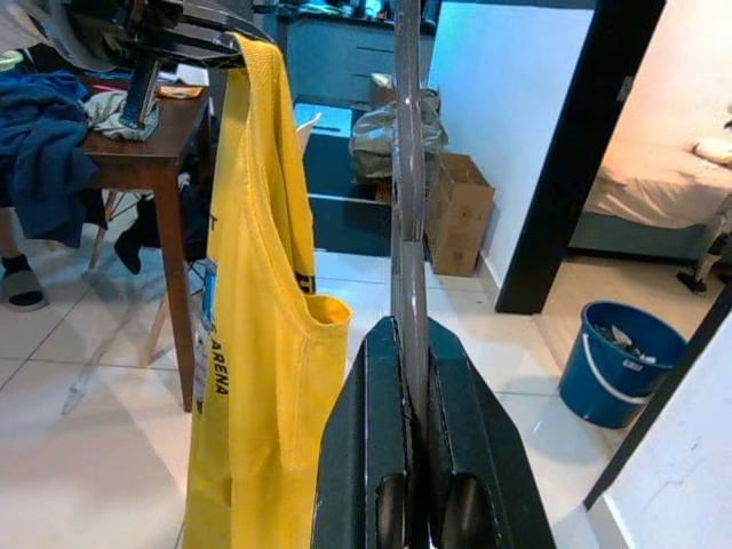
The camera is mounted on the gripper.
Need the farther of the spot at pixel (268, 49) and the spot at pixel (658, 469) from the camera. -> The spot at pixel (658, 469)
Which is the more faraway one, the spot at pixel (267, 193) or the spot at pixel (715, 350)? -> The spot at pixel (715, 350)
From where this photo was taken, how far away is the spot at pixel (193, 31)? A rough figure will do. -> 26 centimetres
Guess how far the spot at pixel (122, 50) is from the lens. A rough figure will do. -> 27 centimetres
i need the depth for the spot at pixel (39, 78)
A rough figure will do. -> 97 centimetres
